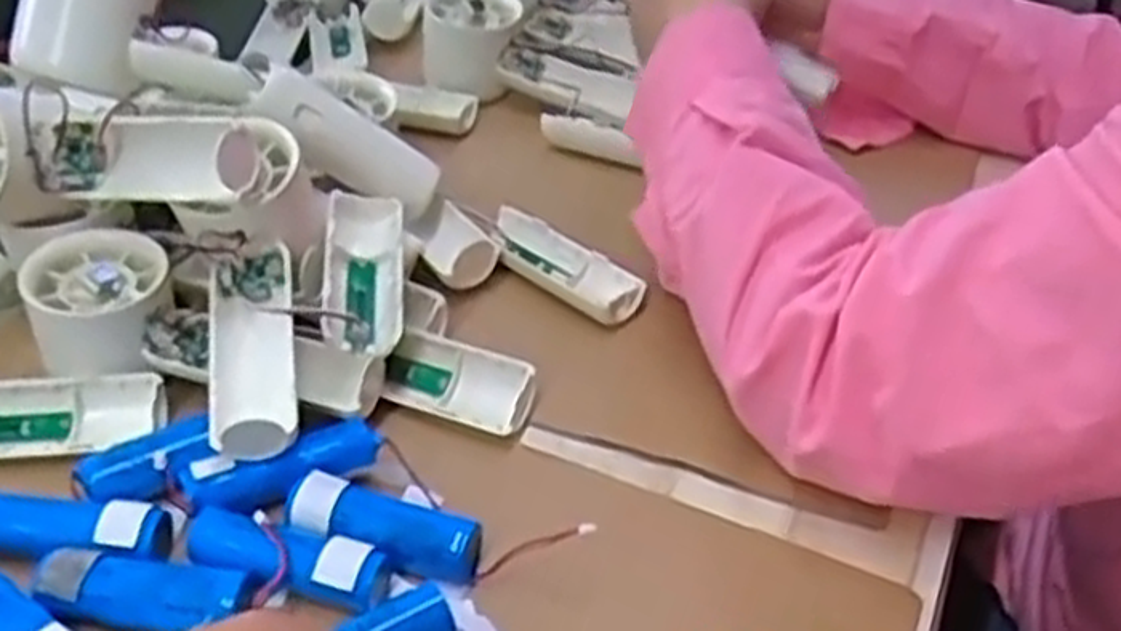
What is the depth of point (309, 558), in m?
0.41
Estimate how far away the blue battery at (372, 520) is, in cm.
43.4
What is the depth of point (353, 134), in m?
0.54
